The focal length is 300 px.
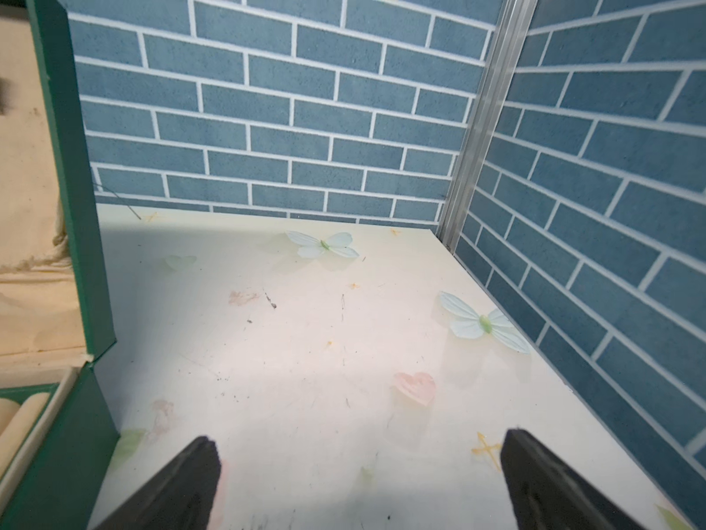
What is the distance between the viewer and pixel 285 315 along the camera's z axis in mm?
306

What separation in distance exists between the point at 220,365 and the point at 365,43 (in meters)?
0.423

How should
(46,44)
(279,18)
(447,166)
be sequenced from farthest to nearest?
1. (447,166)
2. (279,18)
3. (46,44)

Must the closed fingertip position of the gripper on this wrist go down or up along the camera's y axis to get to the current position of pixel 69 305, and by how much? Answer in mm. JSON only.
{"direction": "up", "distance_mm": 33}

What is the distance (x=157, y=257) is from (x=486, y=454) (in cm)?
38.4

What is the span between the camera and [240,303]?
12.20 inches

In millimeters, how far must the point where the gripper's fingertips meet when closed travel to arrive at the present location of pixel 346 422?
133

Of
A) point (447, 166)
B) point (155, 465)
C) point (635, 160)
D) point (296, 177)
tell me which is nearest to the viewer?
point (155, 465)

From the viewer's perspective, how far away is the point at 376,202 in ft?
1.762

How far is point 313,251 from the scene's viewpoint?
16.75 inches

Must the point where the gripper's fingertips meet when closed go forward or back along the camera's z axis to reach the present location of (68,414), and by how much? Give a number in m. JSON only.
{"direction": "forward", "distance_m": 0.042}

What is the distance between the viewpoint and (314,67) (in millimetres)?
427

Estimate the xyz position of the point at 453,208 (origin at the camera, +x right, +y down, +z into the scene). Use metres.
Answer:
(0.184, -0.095, 0.542)

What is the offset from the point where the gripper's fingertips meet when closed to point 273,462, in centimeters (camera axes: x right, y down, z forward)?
(-5.1, 6.3, 9.1)

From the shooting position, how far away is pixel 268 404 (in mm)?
217

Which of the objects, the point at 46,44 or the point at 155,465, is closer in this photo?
the point at 46,44

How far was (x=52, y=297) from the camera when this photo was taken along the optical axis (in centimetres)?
15.6

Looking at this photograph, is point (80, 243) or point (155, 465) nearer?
point (80, 243)

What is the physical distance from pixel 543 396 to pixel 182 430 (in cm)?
29.6

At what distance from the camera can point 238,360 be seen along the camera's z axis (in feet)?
0.812

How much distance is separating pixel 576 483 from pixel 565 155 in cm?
41.1

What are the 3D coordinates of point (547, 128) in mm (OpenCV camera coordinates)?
(261, -170, 403)

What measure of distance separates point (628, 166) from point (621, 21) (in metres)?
0.147

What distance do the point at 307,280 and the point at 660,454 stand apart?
369 millimetres

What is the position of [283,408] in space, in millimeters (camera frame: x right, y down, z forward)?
(-51, 99, 217)

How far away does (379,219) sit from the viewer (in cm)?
55.5

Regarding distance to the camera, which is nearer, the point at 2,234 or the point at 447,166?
the point at 2,234
